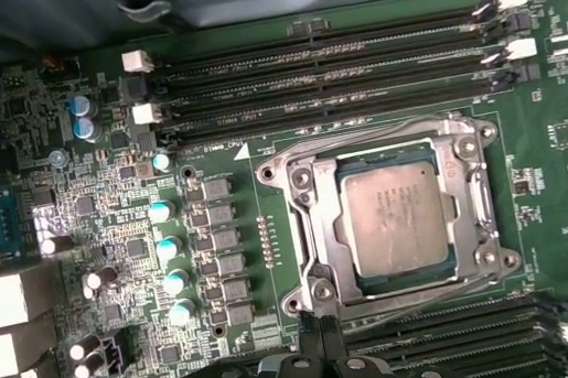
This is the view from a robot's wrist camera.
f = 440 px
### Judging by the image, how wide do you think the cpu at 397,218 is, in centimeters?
Probably around 4.1 cm.

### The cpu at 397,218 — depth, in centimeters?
Approximately 17.8 cm.

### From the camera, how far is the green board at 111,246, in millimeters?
It's about 180 mm away.

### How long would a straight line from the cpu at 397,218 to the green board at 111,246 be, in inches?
Looks like 4.6 in.

